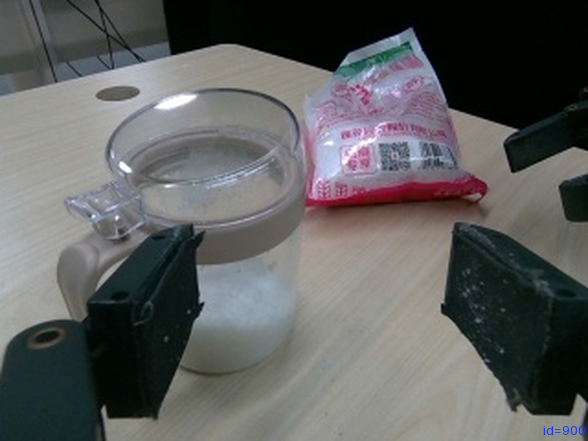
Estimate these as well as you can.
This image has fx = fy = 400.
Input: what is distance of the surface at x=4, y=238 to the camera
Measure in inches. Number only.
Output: 10.3
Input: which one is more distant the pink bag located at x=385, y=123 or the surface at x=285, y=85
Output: surface at x=285, y=85
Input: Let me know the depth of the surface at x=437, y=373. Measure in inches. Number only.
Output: 7.8
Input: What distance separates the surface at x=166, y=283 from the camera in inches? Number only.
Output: 3.2
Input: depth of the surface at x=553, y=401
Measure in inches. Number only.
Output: 2.6
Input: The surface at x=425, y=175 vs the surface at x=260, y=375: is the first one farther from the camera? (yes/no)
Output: Yes
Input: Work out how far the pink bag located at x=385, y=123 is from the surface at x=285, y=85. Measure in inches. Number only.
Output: 9.8
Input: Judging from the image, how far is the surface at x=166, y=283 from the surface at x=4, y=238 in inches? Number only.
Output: 9.6
